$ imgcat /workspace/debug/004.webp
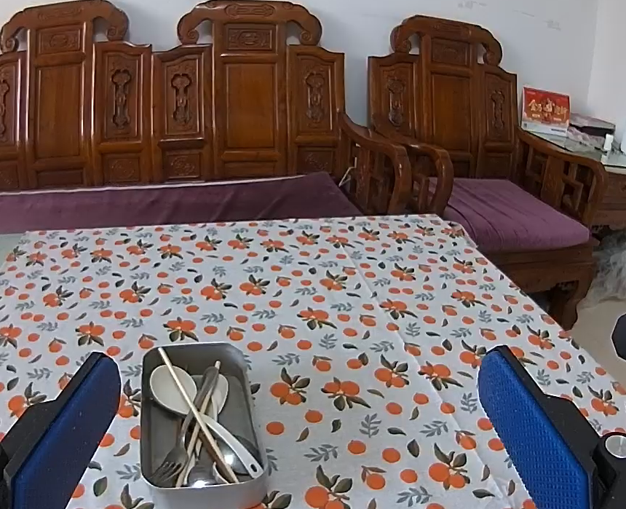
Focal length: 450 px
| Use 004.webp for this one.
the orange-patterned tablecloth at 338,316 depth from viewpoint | 0.7 m. |
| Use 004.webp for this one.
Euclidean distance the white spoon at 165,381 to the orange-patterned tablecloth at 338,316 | 0.3 m. |
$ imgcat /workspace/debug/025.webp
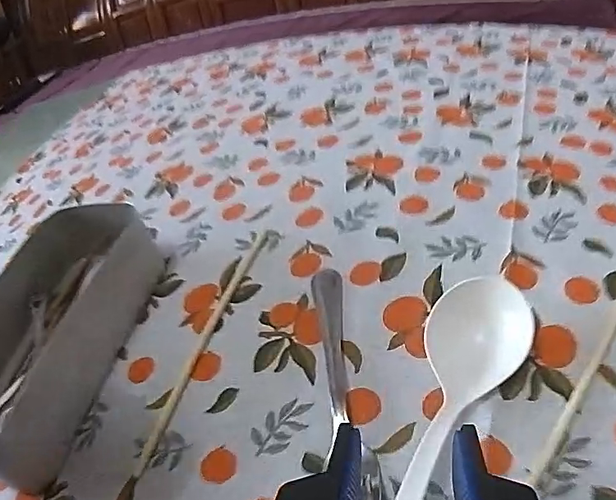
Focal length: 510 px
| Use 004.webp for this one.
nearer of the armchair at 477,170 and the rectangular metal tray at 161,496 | The rectangular metal tray. |
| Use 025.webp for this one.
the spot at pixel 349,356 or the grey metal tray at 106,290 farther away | The grey metal tray at 106,290. |
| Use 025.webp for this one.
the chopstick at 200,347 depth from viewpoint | 0.3 m. |
